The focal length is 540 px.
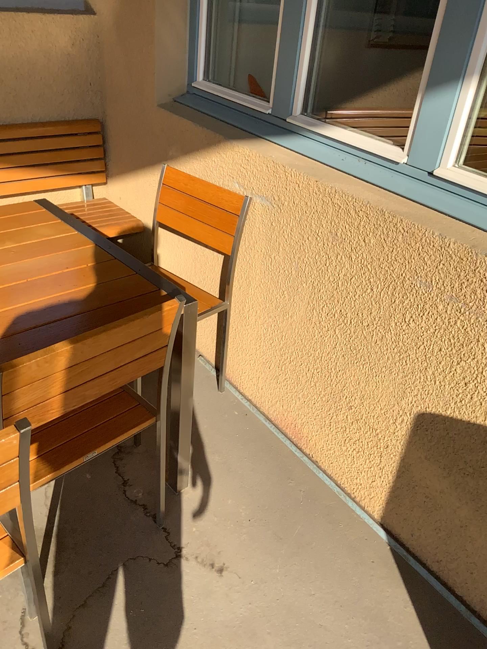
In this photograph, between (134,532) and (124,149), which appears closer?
(134,532)

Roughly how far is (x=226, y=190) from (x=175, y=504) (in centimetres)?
110

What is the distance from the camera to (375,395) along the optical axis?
167 cm

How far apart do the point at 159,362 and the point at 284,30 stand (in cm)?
117

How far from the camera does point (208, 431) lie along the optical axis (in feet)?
6.93

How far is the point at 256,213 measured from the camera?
6.28 ft

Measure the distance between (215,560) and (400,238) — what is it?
1084mm

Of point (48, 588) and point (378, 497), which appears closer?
point (48, 588)

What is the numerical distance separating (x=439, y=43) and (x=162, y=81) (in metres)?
1.28

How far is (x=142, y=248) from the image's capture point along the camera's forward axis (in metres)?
2.68

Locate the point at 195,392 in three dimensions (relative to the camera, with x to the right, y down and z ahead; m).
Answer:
(-0.21, 0.30, 2.32)

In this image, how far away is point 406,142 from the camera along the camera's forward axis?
5.01ft

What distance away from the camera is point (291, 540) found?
5.62ft

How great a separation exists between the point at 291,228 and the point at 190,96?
0.86 metres

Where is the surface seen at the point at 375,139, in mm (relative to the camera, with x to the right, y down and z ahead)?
(392, -550, 1621)

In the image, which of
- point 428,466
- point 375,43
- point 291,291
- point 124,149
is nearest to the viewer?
point 428,466

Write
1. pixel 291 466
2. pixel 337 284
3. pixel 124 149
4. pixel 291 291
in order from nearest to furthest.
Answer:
1. pixel 337 284
2. pixel 291 291
3. pixel 291 466
4. pixel 124 149

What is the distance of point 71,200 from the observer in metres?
2.67

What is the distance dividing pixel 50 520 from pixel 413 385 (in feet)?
3.80

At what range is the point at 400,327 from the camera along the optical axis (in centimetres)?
151

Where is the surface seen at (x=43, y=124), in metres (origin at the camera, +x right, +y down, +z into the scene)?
(-0.95, -0.94, 2.56)

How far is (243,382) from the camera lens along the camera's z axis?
227 cm

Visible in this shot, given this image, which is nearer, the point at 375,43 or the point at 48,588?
the point at 48,588
